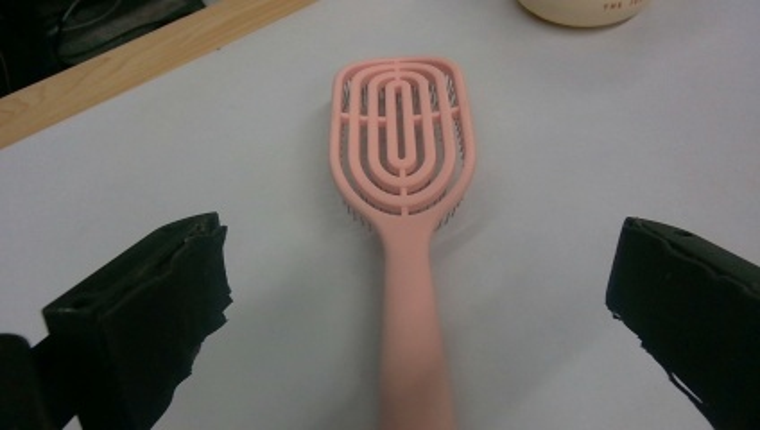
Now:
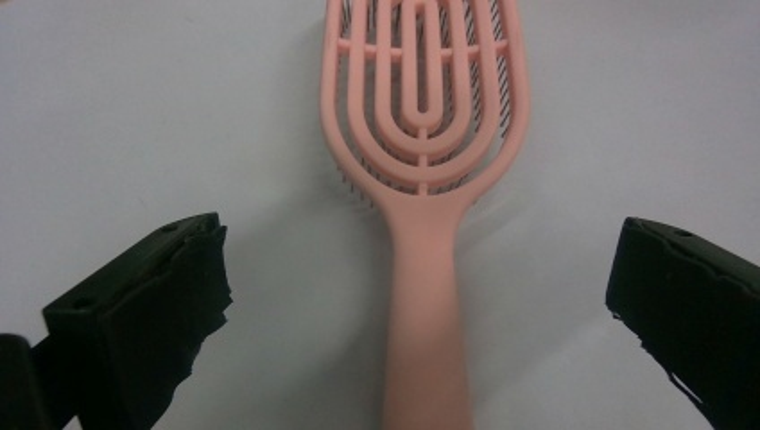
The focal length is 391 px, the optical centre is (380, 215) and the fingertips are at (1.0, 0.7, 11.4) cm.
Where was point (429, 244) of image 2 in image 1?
[410, 249]
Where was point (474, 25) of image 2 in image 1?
[436, 98]
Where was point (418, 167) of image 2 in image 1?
[400, 196]
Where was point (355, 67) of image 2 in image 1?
[353, 131]
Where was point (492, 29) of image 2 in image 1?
[448, 100]
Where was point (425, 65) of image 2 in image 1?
[402, 128]
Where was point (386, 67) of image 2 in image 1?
[375, 130]
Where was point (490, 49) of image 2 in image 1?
[447, 113]
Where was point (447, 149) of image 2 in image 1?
[420, 182]
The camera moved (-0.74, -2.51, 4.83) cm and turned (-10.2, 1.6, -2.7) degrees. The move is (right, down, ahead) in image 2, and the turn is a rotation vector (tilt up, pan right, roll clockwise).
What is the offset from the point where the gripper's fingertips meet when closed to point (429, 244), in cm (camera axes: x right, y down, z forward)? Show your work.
In image 1: (410, 249)
Lens distortion: small
Corrected for the turn = (410, 249) rotated by (10.2, -1.6, 2.7) degrees = (399, 180)
Parallax in y = 180 − 244 = -64 px
Pixels from centre = 180 − 215 = -35 px
Depth = (focal length × move down − pixels from centre × move ahead) / parallax = (391 × (-2.51) − (-35) × 4.83) / (-64) = (-981.41 − (-169.05)) / (-64) = -812.36 / (-64) = 12.7 cm
Right of the camera = (x − centre x) × depth / focal length = (429 − 380) × 12.7 / 391 = 1.6 cm
Down from the camera = (y − centre y) × depth / focal length = (244 − 215) × 12.7 / 391 = 0.9 cm
Offset = (right, down, depth) − fingertips = (1.6, 0.9, 12.7) − (1.0, 0.7, 11.4) = (0.6, 0.2, 1.3) cm
Between the fingers? maybe
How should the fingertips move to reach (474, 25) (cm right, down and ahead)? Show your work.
In image 1: (436, 98)
Lens distortion: small
Corrected for the turn = (436, 98) rotated by (10.2, -1.6, 2.7) degrees = (436, 20)
Parallax in x = 436 − 474 = -38 px
Pixels from centre = 436 − 380 = 56 px
Depth = (focal length × move right − pixels from centre × move ahead) / parallax = (391 × (-0.74) − 56 × 4.83) / (-38) = (-289.34 − 270.48) / (-38) = -559.82 / (-38) = 14.7 cm
Right of the camera = (x − centre x) × depth / focal length = (474 − 380) × 14.7 / 391 = 3.5 cm
Down from the camera = (y − centre y) × depth / focal length = (25 − 215) × 14.7 / 391 = -7.1 cm
Offset = (right, down, depth) − fingertips = (3.5, -7.1, 14.7) − (1.0, 0.7, 11.4) = (2.5, -7.8, 3.3) cm
Between the fingers? no
